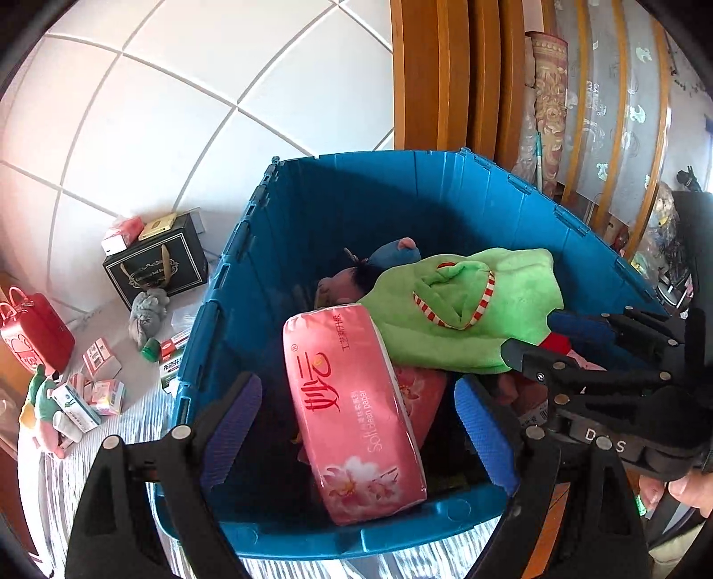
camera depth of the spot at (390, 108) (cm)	68.1
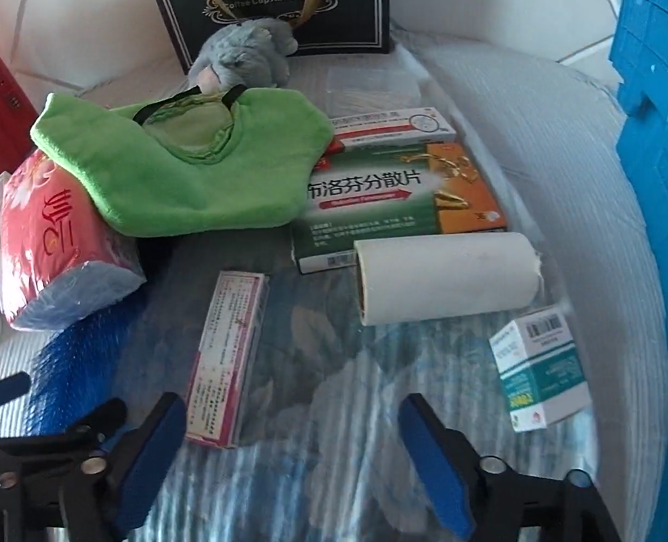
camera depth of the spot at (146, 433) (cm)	7.6
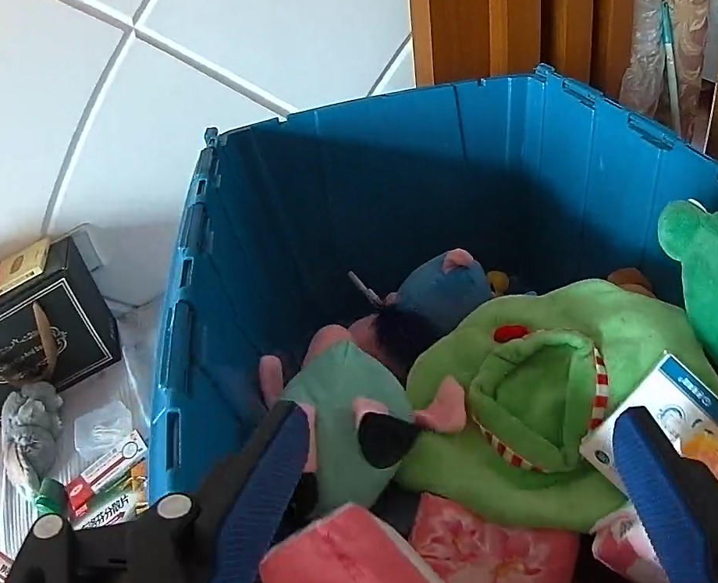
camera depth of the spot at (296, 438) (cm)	11.0
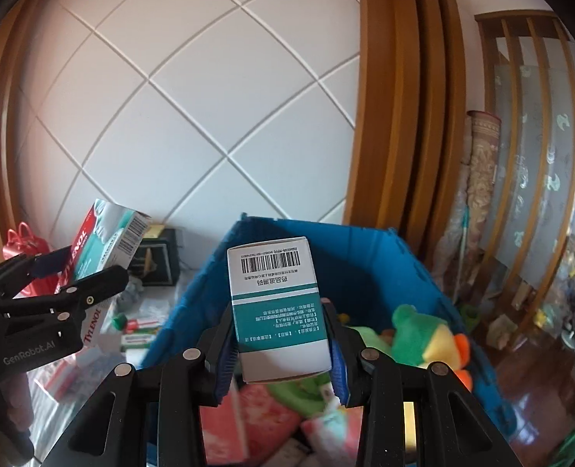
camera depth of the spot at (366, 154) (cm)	74.1
